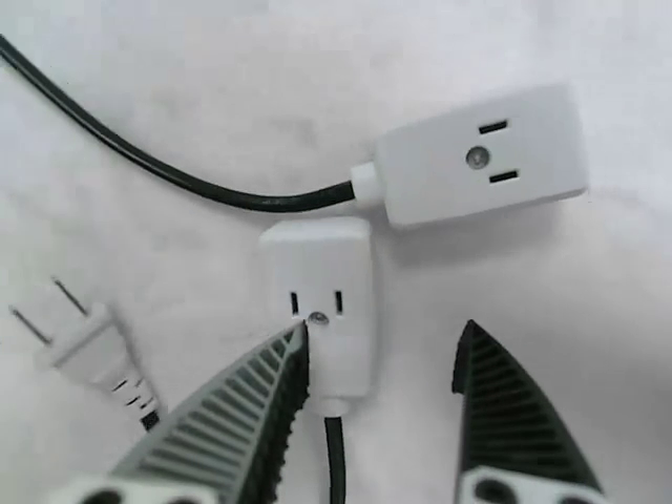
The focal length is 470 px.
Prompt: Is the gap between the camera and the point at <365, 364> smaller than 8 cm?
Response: no

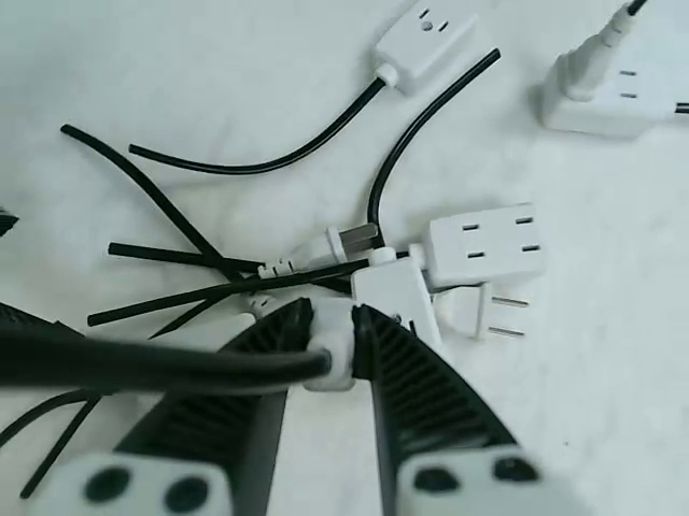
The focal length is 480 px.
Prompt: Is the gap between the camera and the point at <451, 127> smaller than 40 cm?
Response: yes

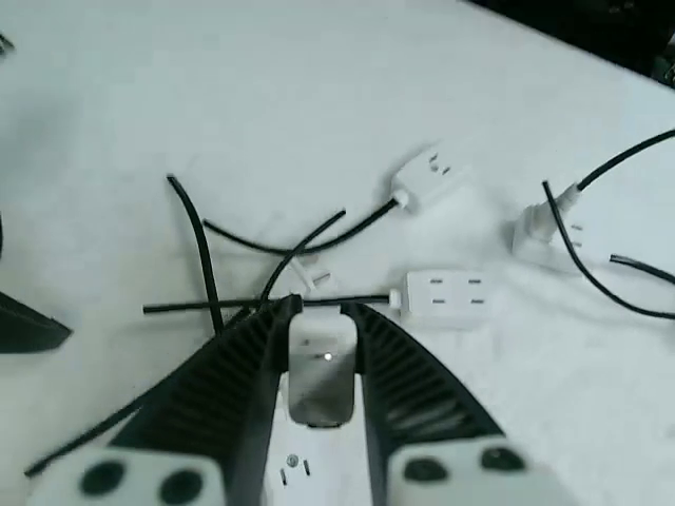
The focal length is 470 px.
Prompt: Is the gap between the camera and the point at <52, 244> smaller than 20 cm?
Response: no

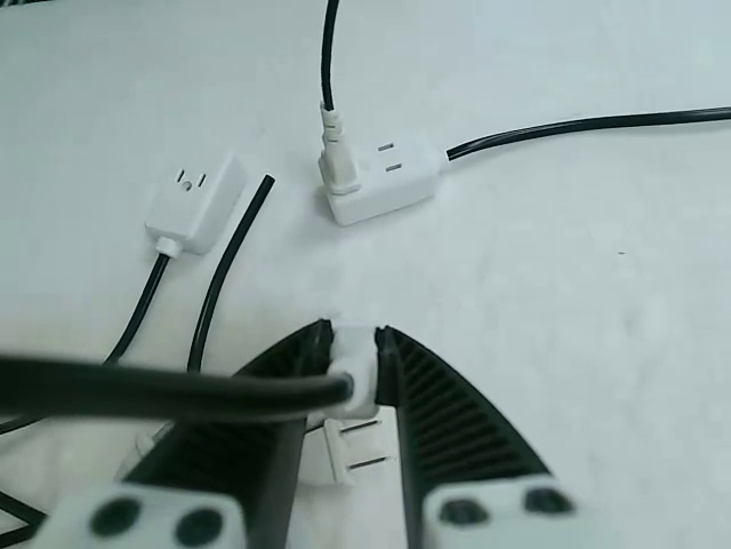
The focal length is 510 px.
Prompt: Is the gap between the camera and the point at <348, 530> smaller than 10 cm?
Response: no

